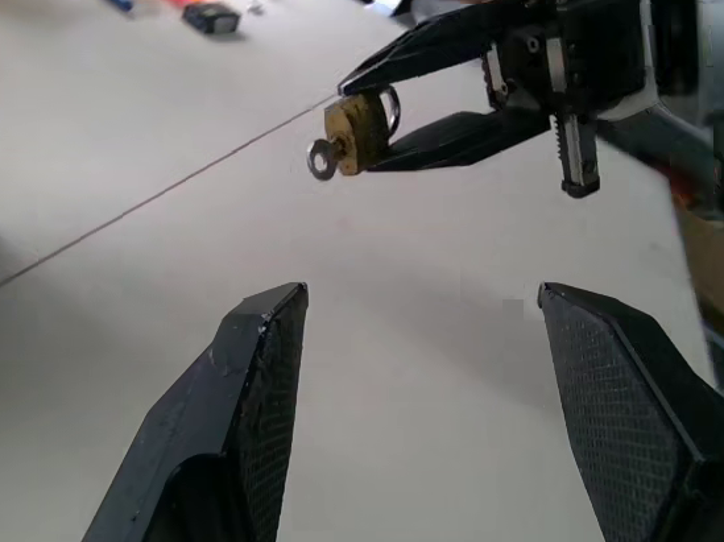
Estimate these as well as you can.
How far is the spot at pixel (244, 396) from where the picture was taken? 6.6 centimetres
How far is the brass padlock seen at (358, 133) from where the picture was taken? 17.4 centimetres
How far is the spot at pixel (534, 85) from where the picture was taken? 18.8 centimetres
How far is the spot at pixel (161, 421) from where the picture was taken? 6.5 centimetres
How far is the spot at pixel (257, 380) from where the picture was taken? 7.0 centimetres
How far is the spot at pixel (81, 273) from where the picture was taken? 24.8 centimetres
